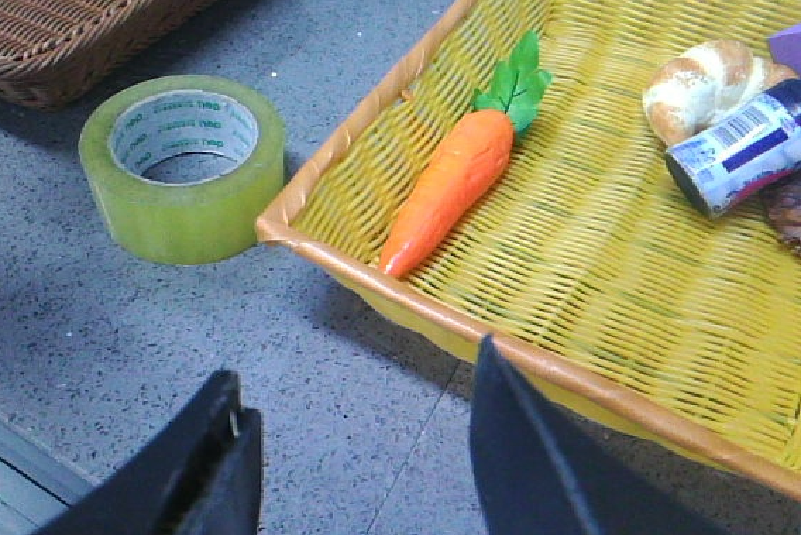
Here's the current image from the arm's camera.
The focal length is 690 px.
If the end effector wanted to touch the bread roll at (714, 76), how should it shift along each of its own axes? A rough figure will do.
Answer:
Go 22 centimetres right, 1 centimetre up and 34 centimetres forward.
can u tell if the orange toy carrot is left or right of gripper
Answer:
My answer: right.
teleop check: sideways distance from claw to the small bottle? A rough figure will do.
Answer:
Around 20 centimetres right.
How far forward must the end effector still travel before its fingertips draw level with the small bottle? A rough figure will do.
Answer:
28 centimetres along the approach axis.
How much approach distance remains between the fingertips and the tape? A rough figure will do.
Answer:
About 32 centimetres.
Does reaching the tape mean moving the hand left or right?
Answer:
Looks like left.
